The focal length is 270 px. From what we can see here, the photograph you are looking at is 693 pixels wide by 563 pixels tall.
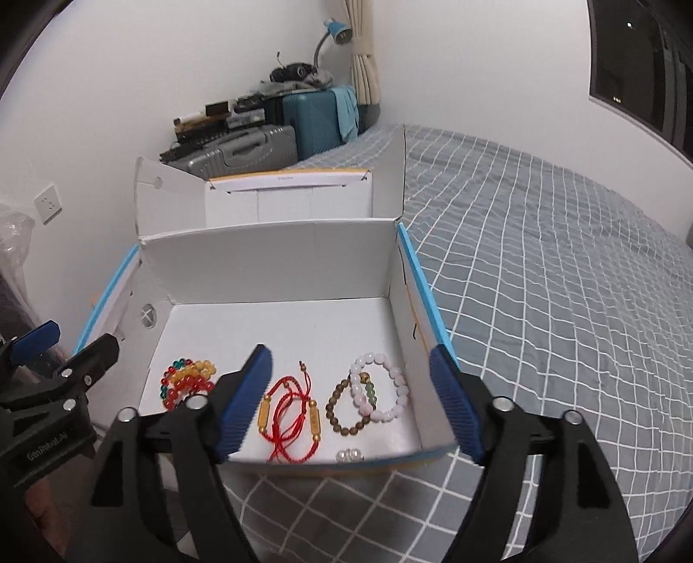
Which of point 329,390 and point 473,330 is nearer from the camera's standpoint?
point 329,390

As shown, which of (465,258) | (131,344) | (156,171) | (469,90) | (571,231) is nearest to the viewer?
(131,344)

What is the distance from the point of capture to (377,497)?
0.18m

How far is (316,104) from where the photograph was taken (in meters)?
0.84

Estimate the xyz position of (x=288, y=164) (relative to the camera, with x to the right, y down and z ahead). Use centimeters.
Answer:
(-23.4, -42.3, 87.5)

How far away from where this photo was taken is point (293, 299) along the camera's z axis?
353mm

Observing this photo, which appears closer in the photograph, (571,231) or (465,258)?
(465,258)

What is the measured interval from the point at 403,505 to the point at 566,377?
0.26 m

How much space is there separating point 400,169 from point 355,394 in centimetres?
25.5

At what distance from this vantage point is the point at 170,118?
61.9cm

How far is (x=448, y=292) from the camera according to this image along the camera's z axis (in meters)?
0.37

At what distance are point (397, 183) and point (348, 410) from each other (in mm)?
264

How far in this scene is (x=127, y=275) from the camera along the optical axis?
235 millimetres

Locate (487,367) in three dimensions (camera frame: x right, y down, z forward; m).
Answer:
(0.156, 0.099, 0.272)

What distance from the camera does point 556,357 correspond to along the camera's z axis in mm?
275

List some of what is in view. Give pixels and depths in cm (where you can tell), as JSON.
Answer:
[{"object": "pink-and-white bead bracelet", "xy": [383, 387]}, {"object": "open white cardboard box", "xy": [268, 260], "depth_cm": 30.7}, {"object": "brown bead bracelet", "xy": [346, 409]}, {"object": "grey checked cover", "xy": [541, 302], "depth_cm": 35.1}]

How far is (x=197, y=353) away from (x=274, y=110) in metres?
0.91

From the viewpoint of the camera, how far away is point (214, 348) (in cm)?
29.3
